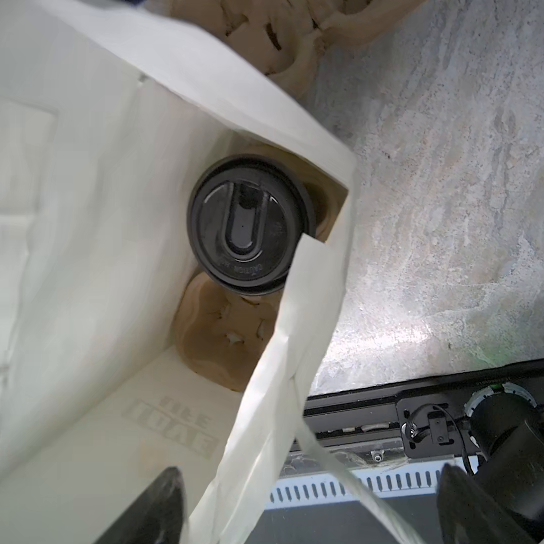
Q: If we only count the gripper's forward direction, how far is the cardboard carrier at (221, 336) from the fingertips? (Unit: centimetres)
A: Approximately 23.3 cm
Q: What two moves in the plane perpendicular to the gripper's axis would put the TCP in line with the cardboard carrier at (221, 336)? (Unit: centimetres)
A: 8.9 cm to the left and 10.5 cm down
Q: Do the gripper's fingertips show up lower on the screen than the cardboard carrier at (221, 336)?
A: Yes
